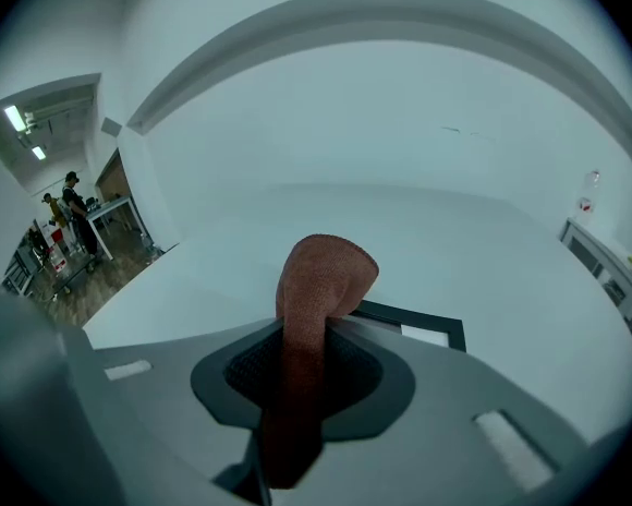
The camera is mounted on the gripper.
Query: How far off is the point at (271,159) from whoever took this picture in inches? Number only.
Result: 26.8
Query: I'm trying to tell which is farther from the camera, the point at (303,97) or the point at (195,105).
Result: point at (195,105)
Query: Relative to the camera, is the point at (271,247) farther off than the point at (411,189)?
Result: no
